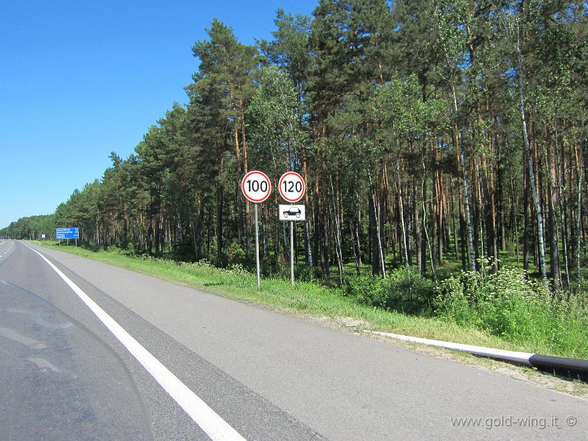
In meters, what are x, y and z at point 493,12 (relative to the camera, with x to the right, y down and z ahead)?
(8.70, -9.11, 17.16)

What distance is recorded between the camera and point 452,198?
1667 inches

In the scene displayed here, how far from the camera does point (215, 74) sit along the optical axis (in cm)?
2628

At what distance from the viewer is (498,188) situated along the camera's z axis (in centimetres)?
3059

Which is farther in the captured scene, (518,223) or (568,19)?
(518,223)

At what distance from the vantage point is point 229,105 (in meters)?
28.7

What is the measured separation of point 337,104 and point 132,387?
2408 centimetres

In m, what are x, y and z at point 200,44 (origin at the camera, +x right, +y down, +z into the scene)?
(-6.92, -13.04, 29.16)

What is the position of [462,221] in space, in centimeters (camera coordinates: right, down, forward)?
(1477, 8, 3441)

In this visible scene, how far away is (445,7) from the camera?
17234 millimetres

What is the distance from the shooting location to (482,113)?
18.6 metres

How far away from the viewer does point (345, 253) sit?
42531mm

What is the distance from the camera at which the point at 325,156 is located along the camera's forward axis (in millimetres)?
24750

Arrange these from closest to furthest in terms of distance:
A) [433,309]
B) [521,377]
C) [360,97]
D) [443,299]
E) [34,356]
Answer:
[521,377], [34,356], [443,299], [433,309], [360,97]

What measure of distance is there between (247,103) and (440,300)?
74.5 ft

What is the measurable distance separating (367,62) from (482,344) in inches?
799

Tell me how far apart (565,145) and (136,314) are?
26.6 m

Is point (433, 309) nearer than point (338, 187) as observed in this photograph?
Yes

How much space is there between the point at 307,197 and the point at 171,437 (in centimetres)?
2825

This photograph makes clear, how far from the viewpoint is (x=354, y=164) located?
2362cm

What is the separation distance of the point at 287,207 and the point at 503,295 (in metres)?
5.86

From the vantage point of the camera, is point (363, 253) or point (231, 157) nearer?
point (231, 157)

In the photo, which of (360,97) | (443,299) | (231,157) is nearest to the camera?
(443,299)
